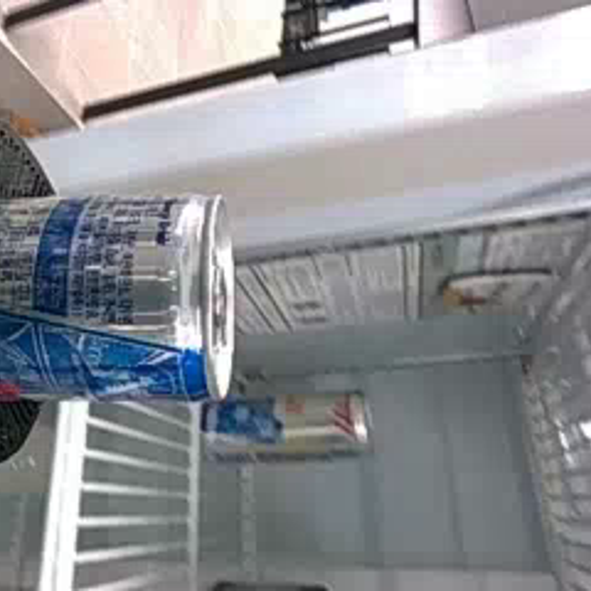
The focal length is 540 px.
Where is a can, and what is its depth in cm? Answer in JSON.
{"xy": [16, 299], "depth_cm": 12.4}
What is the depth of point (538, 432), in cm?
48.5
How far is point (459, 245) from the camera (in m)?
0.305
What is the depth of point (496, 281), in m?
0.341
